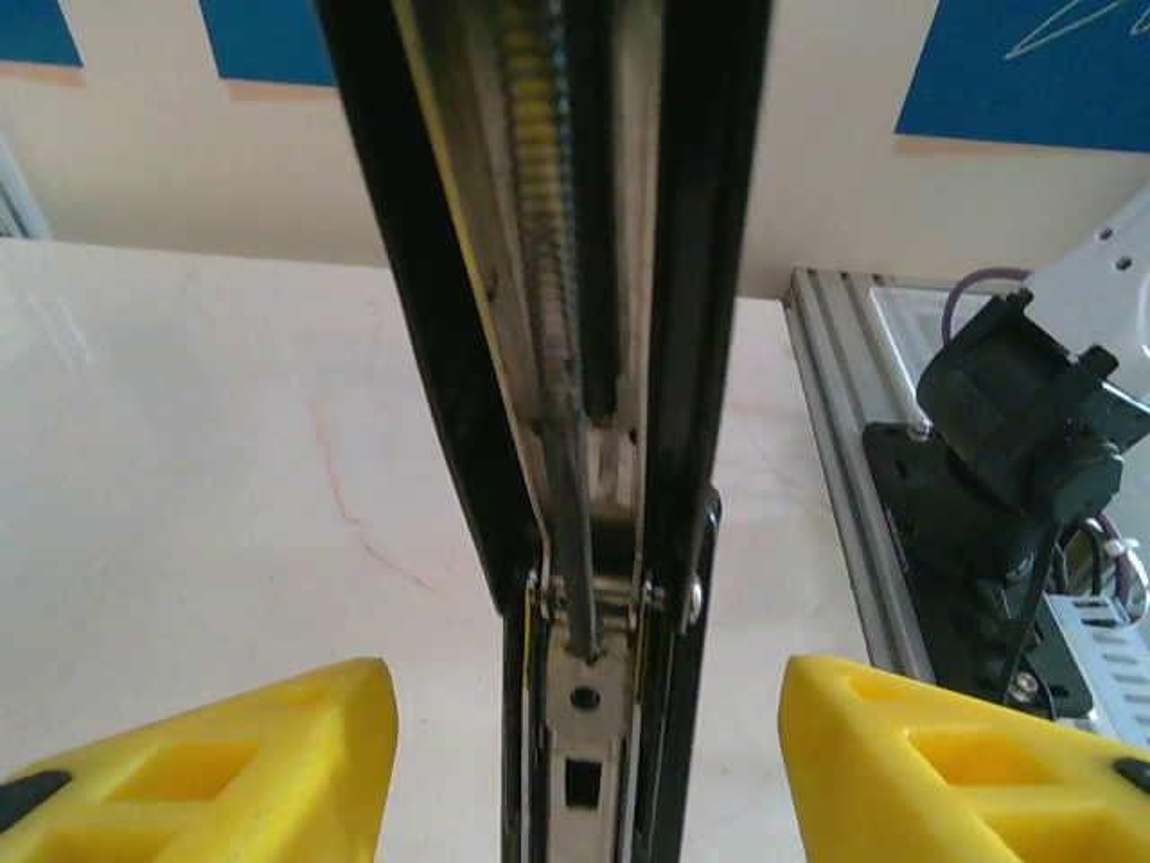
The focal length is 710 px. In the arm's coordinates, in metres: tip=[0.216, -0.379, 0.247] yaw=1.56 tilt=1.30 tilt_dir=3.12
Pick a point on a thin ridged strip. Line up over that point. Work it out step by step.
Thin ridged strip: at (536, 180)
Where the gripper would land: (583, 752)
Gap right in the image ~ -0.006 m
Gap up in the image ~ 0.007 m
Image right, in the arm's axes = (cos(yaw), sin(yaw)) = (cos(1.56), sin(1.56)) = (0.011, 1.000)
Image up, in the arm's axes = (-sin(yaw), cos(yaw)) = (-1.000, 0.011)
Move = gap right * image right + gap up * image up = -0.006 * (0.011, 1.000) + 0.007 * (-1.000, 0.011) = (-0.007, -0.006) m
Target = tip + move = (0.216, -0.379) + (-0.007, -0.006) = (0.209, -0.385) m
Length of the move = sqrt((-0.007)**2 + (-0.006)**2) = 0.009 m
Lined up to begin with (within 0.02 m)? 0.009 < 0.02, so yes
